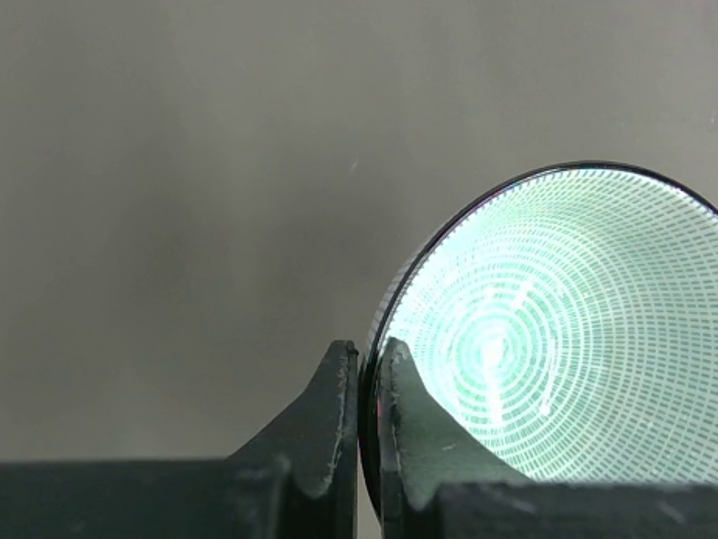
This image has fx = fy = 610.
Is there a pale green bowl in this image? Yes
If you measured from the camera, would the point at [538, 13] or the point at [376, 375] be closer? The point at [376, 375]
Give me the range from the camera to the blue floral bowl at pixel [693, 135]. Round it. Not in frame
